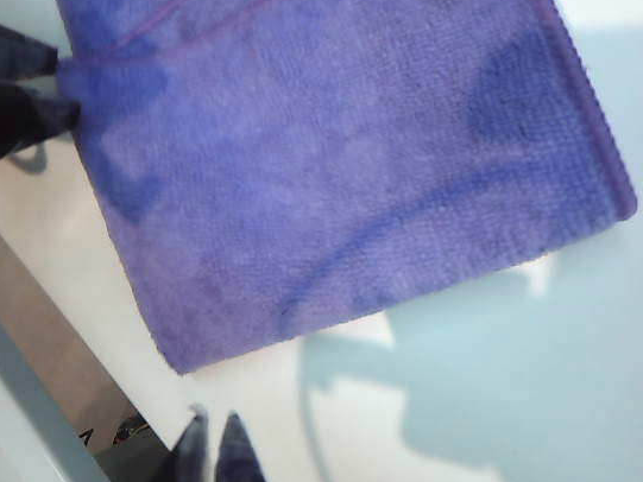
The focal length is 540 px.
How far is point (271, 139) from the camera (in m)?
0.18
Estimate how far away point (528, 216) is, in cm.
14.6
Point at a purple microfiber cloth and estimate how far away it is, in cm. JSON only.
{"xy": [366, 132], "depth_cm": 16.6}
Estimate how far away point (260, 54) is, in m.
0.18
